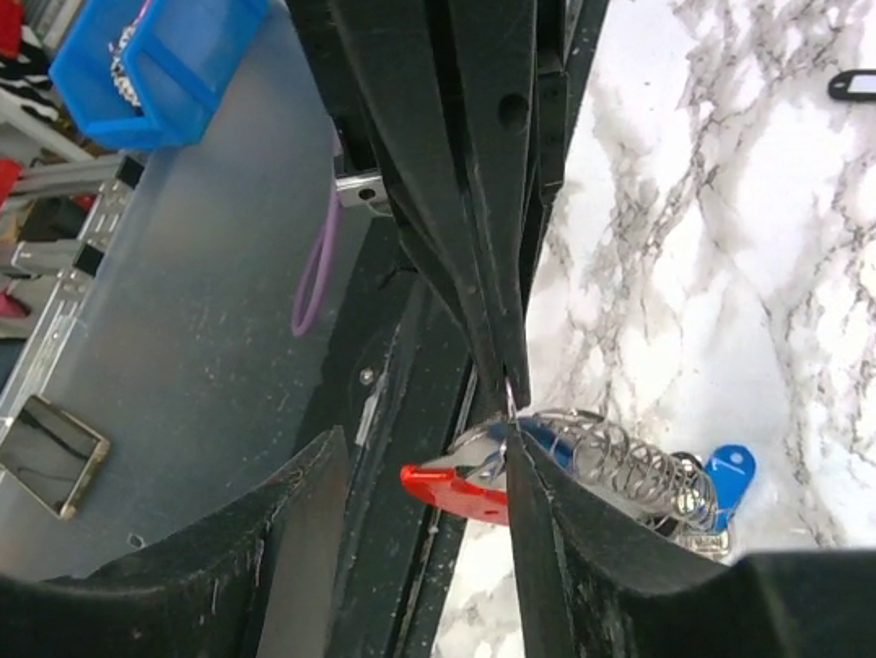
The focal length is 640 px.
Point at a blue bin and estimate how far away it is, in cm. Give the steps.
Pixel: (207, 12)
Edges: (83, 10), (227, 85)
Apparent size = √((227 − 83)² + (85 − 10)²) = 162 px
Real size ≈ 18.5 cm
Distance = focal length × real size / apparent size = 640 × 18.5 / 162 = 73.1 cm
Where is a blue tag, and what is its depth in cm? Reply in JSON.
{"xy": [731, 464], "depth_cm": 30.8}
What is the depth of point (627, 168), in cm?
42.3
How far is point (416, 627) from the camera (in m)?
0.377
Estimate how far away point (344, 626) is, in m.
0.399
